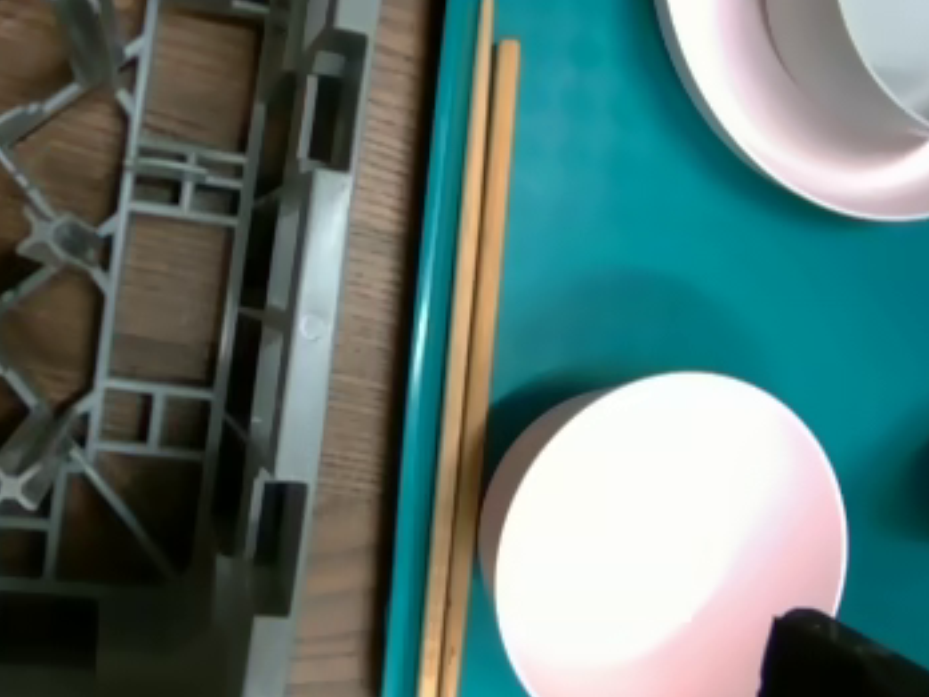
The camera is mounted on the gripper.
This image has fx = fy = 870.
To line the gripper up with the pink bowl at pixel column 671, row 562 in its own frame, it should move 11 cm right and 13 cm down.
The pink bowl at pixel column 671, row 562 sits 24 cm from the gripper's fingertips.
